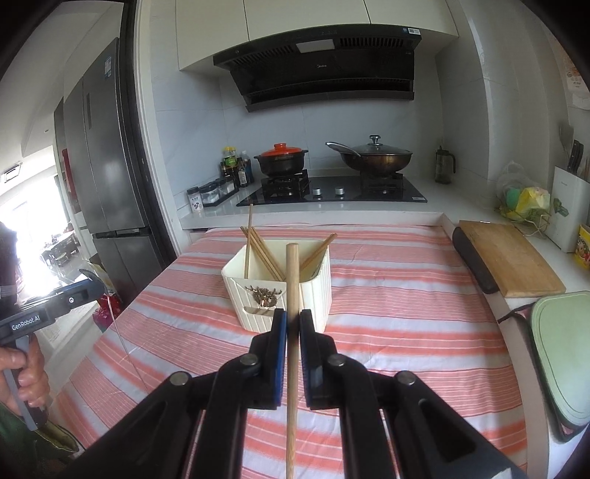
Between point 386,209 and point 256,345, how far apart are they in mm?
696

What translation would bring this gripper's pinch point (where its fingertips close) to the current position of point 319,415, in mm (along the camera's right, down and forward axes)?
(36, 179, 119)

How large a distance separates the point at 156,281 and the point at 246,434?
52.2cm

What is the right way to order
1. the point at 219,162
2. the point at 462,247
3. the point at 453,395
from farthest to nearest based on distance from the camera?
the point at 219,162
the point at 462,247
the point at 453,395

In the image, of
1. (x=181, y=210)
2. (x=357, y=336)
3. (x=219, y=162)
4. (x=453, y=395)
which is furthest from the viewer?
(x=219, y=162)

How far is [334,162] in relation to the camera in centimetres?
117.8

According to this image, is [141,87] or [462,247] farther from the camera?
[141,87]

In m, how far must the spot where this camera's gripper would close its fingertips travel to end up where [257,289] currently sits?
0.21

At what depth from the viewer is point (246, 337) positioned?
39.0 cm

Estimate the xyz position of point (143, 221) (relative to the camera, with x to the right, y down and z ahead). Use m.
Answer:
(-0.703, -0.160, 0.905)

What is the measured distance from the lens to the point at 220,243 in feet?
2.44

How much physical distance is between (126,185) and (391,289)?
1.13 meters

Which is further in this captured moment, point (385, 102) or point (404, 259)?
point (385, 102)

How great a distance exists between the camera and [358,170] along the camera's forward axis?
2.796 feet

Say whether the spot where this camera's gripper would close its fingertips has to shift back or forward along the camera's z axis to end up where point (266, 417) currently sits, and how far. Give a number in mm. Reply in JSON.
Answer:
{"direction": "forward", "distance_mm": 123}

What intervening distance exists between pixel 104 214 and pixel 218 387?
1455 millimetres

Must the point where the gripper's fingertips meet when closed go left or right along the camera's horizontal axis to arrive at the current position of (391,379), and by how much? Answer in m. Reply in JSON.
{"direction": "right", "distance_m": 0.037}

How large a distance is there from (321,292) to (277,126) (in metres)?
1.13

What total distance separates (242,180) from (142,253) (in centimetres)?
69.2

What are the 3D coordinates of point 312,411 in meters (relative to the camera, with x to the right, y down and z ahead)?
(0.029, 0.213, 0.254)

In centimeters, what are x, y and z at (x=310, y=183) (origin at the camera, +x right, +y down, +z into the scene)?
(9.3, -34.9, 106.8)

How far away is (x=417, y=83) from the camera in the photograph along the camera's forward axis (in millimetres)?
799

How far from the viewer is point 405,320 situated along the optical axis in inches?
14.14

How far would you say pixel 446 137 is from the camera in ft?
2.87

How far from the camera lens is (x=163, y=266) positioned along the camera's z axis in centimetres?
101.4

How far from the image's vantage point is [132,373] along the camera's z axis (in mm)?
313

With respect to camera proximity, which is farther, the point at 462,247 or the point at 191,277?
the point at 191,277
